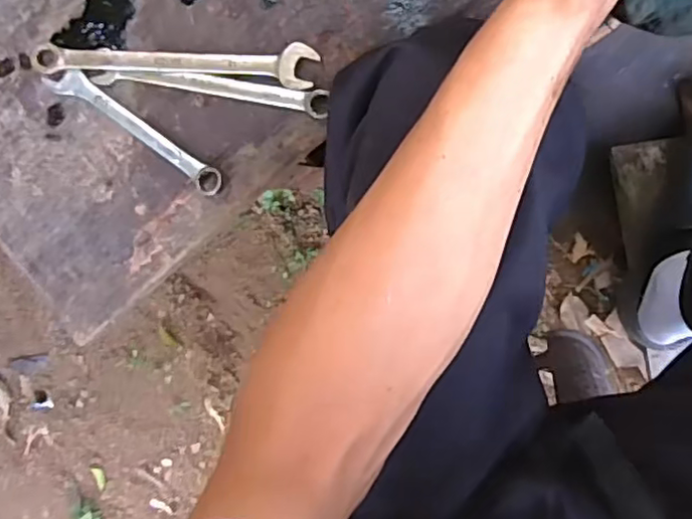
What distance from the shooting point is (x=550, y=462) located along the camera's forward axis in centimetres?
45.4

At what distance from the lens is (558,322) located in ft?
2.699

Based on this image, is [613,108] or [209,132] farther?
[613,108]

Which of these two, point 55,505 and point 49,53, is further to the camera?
point 55,505

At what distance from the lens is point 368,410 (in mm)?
280

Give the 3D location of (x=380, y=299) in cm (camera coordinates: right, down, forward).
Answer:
(1.6, 1.5, 27.2)

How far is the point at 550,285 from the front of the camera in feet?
2.658

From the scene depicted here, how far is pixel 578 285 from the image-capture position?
31.66 inches

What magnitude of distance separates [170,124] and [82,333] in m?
0.155

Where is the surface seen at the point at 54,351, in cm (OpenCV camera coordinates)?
(-39.1, 11.8, 94.9)

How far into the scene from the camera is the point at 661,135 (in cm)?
71.2

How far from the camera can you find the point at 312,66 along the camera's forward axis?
40.6 centimetres

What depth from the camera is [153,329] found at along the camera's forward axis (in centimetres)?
92.5

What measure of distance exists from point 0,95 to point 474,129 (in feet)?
1.136

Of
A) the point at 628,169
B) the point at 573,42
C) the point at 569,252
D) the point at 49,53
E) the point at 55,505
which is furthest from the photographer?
the point at 55,505

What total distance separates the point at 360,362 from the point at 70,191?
271 millimetres

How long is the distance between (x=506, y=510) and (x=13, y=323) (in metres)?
0.812

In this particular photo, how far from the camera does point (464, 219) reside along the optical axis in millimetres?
266

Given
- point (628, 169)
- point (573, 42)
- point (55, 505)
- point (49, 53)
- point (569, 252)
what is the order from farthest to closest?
1. point (55, 505)
2. point (569, 252)
3. point (628, 169)
4. point (49, 53)
5. point (573, 42)

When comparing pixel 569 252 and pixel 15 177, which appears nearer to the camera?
pixel 15 177

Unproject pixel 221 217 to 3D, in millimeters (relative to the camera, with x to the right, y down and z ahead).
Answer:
(-80, -30, 438)

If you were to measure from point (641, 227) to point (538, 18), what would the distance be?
1.792 feet

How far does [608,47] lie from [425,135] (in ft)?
1.984
